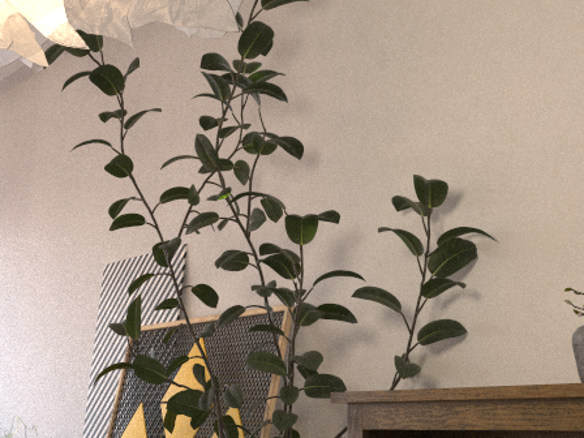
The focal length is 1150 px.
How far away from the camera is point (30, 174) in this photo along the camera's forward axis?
26.3 feet

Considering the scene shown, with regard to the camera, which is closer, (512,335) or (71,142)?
(512,335)

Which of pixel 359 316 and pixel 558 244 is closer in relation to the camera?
pixel 558 244

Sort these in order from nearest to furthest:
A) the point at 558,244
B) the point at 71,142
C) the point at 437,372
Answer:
the point at 558,244 < the point at 437,372 < the point at 71,142

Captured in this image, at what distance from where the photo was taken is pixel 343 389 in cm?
432

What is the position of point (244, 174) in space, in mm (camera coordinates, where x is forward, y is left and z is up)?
(4719, 196, 183)

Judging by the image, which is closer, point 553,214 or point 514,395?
point 514,395

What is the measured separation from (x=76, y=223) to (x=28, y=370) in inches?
44.6

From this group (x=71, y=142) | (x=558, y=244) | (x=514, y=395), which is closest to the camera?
(x=514, y=395)

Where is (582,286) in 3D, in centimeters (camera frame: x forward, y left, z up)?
(399, -97, -23)

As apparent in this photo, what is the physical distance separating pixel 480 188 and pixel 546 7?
27.5 inches

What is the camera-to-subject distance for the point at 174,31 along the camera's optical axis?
21.4 feet

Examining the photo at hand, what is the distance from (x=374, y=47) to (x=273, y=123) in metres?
0.77

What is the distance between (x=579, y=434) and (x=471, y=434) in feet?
1.60

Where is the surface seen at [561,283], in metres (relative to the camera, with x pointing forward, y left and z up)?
(4.06, -0.92, -0.22)

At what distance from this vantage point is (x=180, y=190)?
5.07 metres

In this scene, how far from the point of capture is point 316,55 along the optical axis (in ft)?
17.7

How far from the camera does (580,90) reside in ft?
13.4

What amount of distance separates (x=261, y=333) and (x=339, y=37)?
139 cm

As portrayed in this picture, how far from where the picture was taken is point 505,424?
3622 millimetres

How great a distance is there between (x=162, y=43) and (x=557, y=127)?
121 inches

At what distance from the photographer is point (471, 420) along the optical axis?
3.74 meters

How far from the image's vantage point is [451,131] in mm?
4591
